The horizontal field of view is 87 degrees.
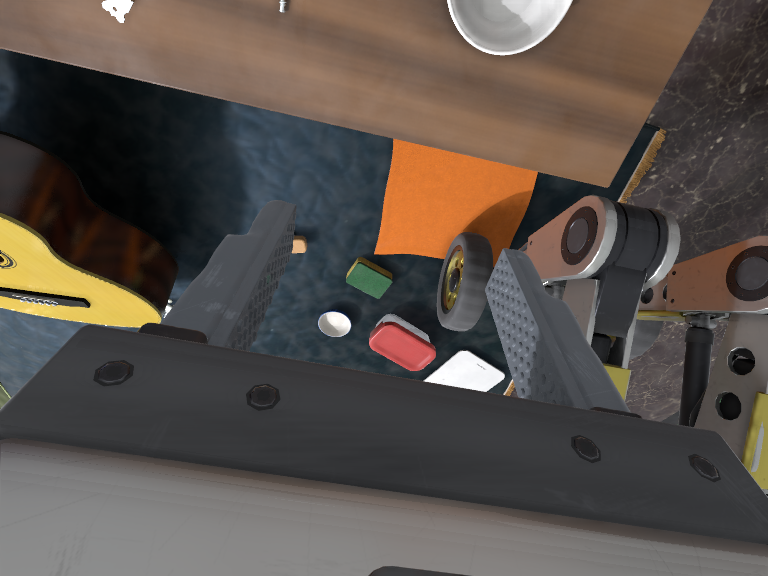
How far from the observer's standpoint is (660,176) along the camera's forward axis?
2.718ft

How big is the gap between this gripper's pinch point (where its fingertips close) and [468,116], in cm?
23.2

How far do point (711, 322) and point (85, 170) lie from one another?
1.181m

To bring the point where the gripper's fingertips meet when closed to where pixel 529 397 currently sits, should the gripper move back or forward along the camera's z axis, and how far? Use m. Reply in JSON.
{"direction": "back", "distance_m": 0.043}

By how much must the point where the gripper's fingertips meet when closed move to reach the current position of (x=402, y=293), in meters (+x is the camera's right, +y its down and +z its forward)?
(0.041, 0.028, 0.852)

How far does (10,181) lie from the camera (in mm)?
547

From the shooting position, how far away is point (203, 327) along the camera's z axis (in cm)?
8.4

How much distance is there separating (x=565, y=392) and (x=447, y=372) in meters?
1.071

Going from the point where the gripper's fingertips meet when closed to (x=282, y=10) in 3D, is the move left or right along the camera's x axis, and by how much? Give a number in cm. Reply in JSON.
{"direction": "left", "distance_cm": 7.8}

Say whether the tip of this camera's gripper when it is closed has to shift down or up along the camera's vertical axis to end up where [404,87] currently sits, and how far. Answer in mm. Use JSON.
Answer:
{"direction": "up", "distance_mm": 146}

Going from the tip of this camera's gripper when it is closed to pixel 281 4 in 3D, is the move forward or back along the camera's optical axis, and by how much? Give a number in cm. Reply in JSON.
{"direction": "forward", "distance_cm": 13.9}

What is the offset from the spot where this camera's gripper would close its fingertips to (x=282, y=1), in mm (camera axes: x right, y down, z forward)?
(-77, -190, 137)

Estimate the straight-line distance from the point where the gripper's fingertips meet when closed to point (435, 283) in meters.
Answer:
0.842

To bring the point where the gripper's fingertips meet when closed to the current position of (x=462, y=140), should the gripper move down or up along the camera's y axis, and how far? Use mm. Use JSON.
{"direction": "up", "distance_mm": 112}

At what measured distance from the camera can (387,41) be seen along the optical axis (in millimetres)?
306

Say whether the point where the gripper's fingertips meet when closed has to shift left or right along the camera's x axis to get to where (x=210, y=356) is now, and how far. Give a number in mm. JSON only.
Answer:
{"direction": "left", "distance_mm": 32}

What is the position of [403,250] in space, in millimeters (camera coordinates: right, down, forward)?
(45, -86, 928)

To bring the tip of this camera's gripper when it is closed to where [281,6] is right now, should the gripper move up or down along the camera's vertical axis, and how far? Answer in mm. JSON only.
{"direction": "up", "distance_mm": 188}

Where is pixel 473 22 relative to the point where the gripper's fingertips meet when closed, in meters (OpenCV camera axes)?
(0.059, -0.174, 0.136)
